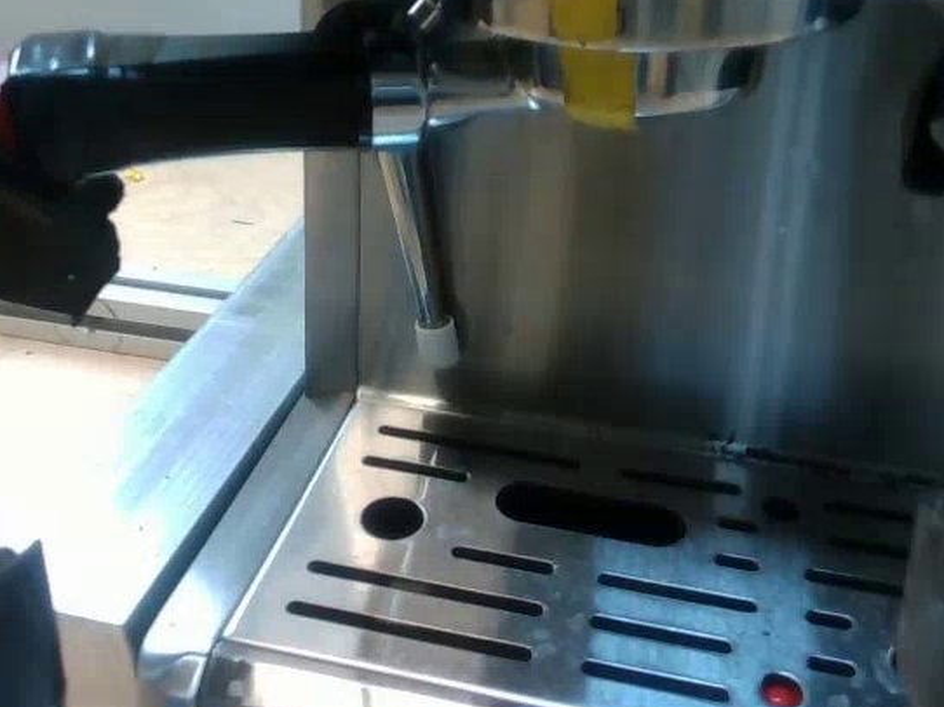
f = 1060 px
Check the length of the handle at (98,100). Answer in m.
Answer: 0.072 metres
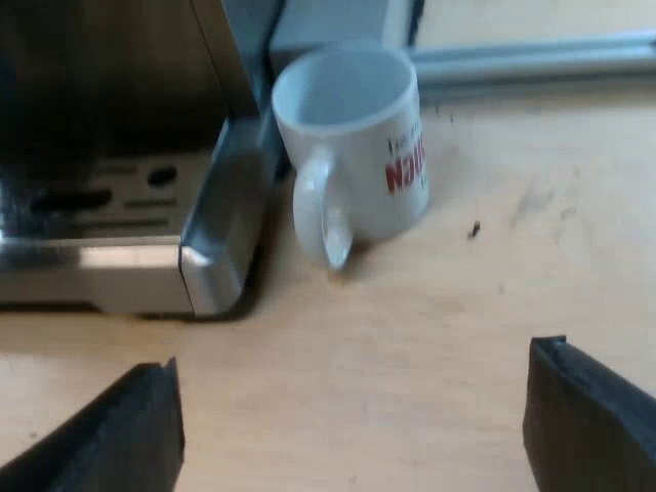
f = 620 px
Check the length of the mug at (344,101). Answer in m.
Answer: 0.117 metres
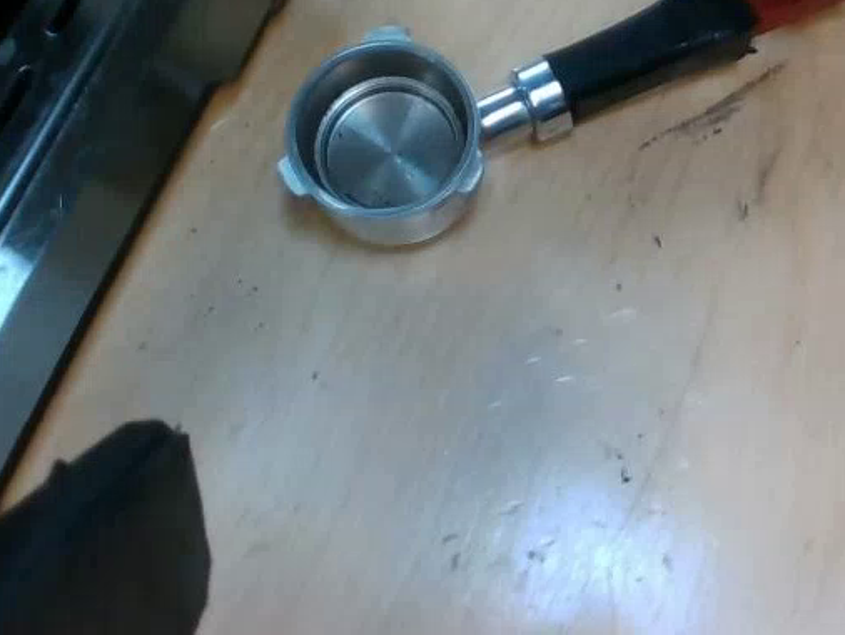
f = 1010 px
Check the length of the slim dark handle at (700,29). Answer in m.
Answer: 0.070 metres
